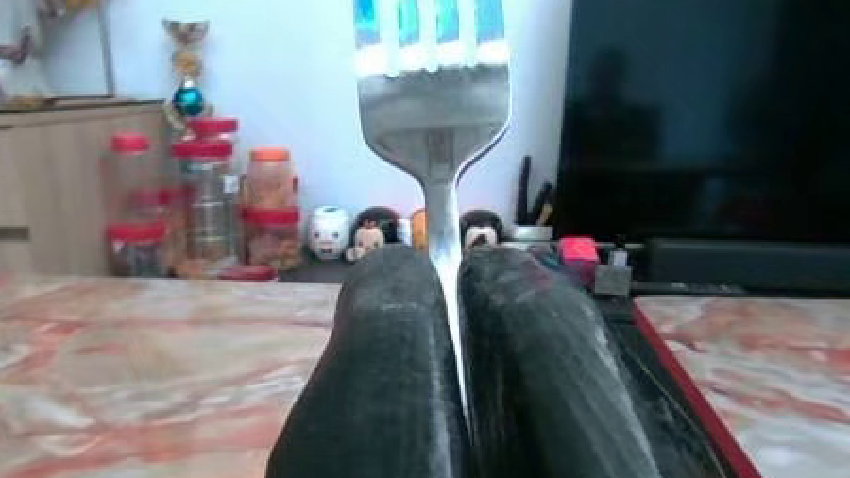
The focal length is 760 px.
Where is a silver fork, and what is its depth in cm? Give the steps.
Pixel: (433, 57)
Endpoints: (363, 133), (504, 125)
Size in the image = sqrt((504 - 363)**2 + (133 - 125)**2) = 141 px
True size ~ 2.1 cm
Distance = focal length * true size / size in the image = 760 * 2.1 / 141 = 11.3 cm
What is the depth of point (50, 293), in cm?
82.5
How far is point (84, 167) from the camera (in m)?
1.320
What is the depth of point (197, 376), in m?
0.588
